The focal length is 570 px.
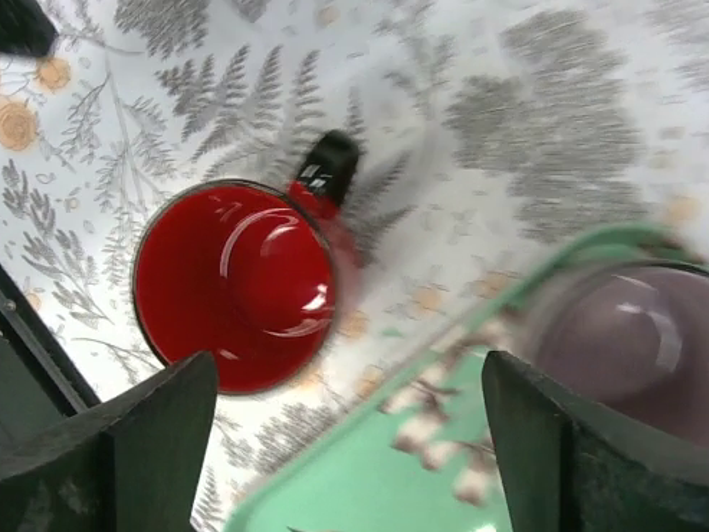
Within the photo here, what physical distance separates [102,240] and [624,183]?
0.285 meters

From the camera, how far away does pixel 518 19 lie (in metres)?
0.283

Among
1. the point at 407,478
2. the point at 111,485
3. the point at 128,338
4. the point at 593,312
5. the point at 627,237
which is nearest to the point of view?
the point at 111,485

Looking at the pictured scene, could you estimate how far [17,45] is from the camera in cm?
16.2

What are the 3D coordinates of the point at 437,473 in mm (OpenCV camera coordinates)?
(46, 114, 302)

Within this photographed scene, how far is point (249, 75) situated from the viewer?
306 millimetres

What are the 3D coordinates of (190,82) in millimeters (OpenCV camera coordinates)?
(-90, -100, 311)

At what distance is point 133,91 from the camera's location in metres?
0.317

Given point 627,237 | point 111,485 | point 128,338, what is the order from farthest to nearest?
point 128,338
point 627,237
point 111,485

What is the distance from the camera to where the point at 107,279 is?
328 millimetres

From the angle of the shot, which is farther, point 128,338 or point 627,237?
point 128,338

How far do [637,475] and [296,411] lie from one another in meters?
0.263

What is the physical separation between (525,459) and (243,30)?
269 millimetres

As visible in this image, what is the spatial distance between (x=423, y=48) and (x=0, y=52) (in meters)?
0.194

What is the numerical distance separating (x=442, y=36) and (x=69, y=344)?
0.901 feet

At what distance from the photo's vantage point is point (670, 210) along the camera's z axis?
0.279 m

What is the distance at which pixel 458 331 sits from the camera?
29.8 centimetres

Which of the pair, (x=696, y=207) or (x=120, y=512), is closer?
(x=120, y=512)

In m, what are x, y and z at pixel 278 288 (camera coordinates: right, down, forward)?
(-0.041, 0.012, 0.301)

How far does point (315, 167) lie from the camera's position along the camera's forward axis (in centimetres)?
22.8

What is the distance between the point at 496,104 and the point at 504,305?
0.102 meters

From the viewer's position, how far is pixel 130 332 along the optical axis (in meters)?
0.329

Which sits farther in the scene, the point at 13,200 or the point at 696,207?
the point at 13,200
